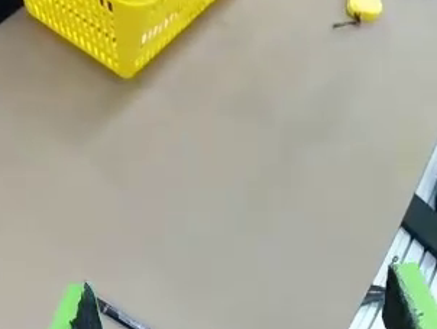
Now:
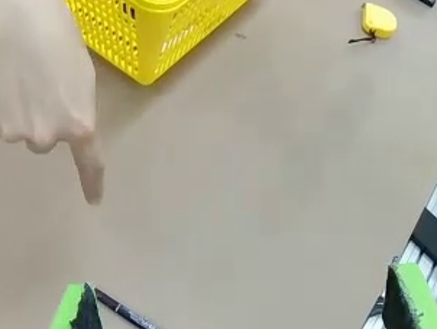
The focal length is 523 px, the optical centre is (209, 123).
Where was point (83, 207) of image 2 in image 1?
[67, 205]
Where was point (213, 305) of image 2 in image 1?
[201, 302]
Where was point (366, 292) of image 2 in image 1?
[357, 283]
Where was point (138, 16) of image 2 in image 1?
[115, 9]
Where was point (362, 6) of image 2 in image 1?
out of view
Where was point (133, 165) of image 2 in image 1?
[116, 161]
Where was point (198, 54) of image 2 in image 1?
[180, 43]
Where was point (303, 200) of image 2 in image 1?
[290, 191]
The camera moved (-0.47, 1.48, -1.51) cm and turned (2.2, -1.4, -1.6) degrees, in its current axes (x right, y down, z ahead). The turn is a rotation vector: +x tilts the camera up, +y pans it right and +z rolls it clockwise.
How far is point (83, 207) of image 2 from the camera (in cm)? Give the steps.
Match in image 1: (67, 205)
Lens distortion: too large to triangulate
Depth ≈ 58.4 cm
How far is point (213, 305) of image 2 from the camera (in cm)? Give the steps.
Match in image 1: (201, 302)
Lens distortion: too large to triangulate
Depth ≈ 54.7 cm
